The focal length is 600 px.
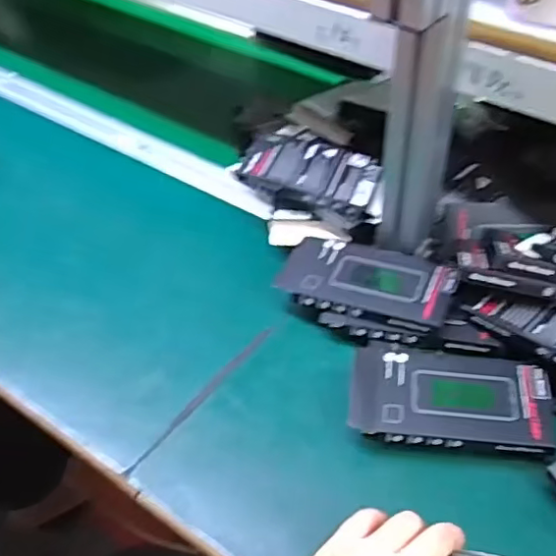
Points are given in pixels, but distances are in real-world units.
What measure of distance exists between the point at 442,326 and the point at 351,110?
0.964 feet

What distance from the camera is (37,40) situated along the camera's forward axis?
1470mm

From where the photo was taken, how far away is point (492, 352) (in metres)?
0.47

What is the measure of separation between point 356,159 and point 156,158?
25.6cm

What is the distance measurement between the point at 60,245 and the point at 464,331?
0.41 m

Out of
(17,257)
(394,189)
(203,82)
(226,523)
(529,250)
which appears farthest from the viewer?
(203,82)

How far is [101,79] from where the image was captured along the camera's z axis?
151.9 cm

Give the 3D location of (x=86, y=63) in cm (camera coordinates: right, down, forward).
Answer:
(-44.1, -50.0, 149.6)

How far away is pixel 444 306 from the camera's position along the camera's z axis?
0.49 m

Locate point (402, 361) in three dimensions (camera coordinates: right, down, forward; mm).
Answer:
(100, 67, 468)

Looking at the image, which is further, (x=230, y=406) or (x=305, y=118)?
(x=305, y=118)

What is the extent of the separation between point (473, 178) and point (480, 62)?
138mm

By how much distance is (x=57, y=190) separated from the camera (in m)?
0.69

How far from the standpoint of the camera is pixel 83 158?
0.73 metres

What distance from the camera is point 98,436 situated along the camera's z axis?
1.545ft

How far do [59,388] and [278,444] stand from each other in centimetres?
19.0

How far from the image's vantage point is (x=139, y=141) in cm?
76.2

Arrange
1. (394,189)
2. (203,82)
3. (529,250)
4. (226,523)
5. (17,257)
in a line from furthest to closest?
(203,82) → (17,257) → (394,189) → (529,250) → (226,523)

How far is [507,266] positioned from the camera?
1.518ft

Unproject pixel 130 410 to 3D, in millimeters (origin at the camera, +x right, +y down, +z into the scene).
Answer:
(-117, 107, 492)

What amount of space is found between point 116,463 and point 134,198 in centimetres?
32.7

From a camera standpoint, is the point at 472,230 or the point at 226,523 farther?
the point at 472,230
